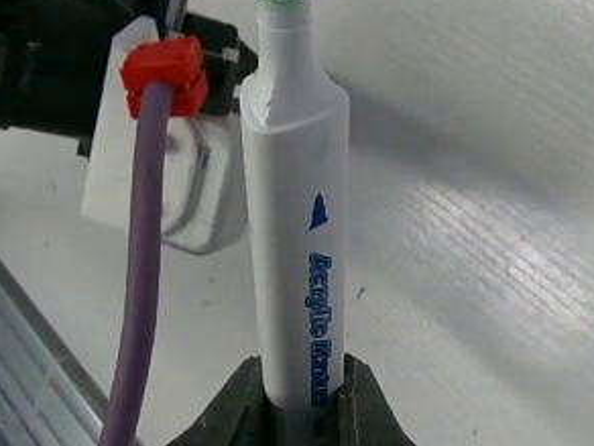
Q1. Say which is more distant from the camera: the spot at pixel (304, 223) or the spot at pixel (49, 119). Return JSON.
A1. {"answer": "spot at pixel (49, 119)"}

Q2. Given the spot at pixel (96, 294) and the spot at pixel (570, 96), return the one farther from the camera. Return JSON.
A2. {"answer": "spot at pixel (96, 294)"}

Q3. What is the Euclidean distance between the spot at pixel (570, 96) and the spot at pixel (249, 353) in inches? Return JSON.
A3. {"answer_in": 8.4}

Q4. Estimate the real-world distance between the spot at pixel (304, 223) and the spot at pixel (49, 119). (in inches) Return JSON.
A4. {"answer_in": 8.8}

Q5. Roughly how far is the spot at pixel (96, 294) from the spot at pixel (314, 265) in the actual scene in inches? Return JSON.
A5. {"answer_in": 17.3}

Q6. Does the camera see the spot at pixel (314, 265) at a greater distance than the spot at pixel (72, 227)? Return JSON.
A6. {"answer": false}

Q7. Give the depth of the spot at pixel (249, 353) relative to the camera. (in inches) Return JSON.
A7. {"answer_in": 16.8}

